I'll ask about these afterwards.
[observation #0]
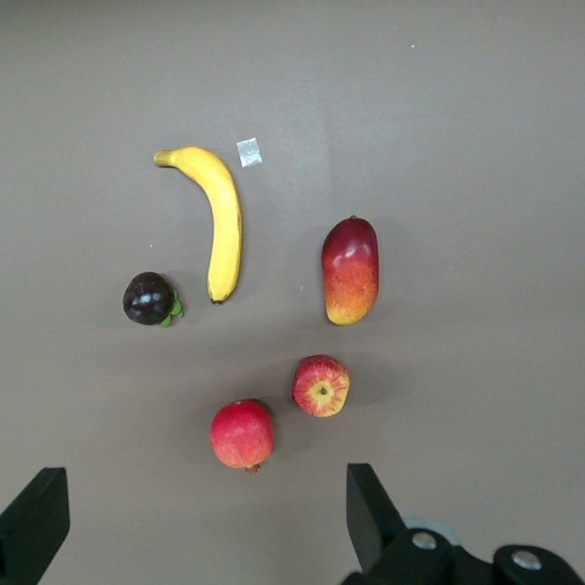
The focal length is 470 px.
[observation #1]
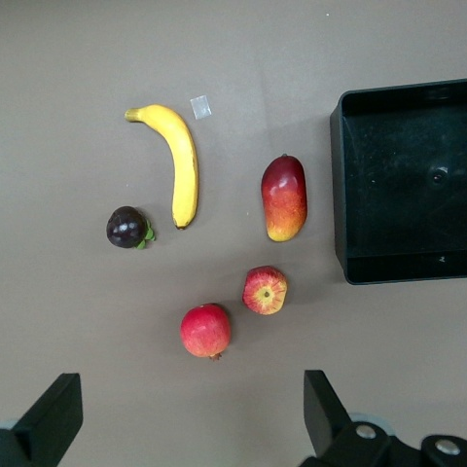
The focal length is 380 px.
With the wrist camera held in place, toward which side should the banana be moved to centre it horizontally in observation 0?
right

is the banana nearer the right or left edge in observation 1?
left

